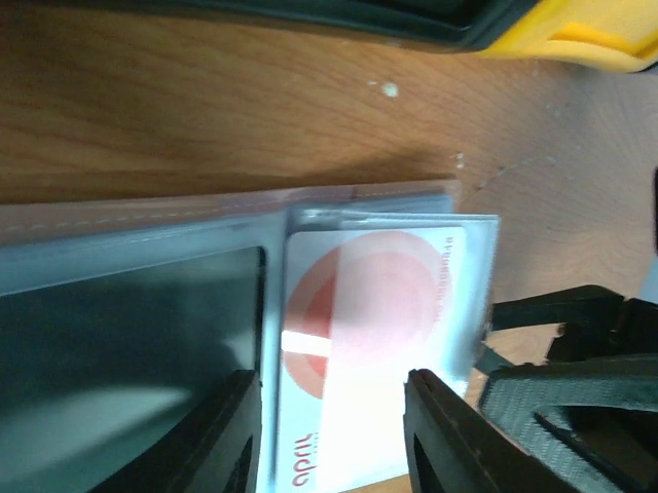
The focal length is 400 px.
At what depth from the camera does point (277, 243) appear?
9.7 centimetres

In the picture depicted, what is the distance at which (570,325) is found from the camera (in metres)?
0.181

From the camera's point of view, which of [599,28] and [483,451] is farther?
[599,28]

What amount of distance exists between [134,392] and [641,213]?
1.570 ft

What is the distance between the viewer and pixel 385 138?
11.9 cm

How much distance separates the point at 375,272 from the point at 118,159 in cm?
7.0

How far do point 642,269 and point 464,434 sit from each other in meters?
0.575

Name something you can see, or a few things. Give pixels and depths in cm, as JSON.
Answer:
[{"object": "card", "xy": [376, 308], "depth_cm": 11.9}, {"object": "dark sleeve", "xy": [122, 339], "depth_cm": 8.1}]

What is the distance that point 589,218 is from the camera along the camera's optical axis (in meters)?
0.285

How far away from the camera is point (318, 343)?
11.0 cm

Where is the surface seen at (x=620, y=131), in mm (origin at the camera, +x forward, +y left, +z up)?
(273, -202, 79)

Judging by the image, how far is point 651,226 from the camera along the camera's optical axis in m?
0.454

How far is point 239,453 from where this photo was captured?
0.083 m

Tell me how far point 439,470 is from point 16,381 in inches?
3.05

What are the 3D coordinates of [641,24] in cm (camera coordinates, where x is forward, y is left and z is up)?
(12.1, -9.5, 6.8)

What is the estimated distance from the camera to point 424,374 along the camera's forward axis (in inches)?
3.47

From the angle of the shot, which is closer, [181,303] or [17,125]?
[17,125]

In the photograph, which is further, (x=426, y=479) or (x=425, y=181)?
(x=425, y=181)
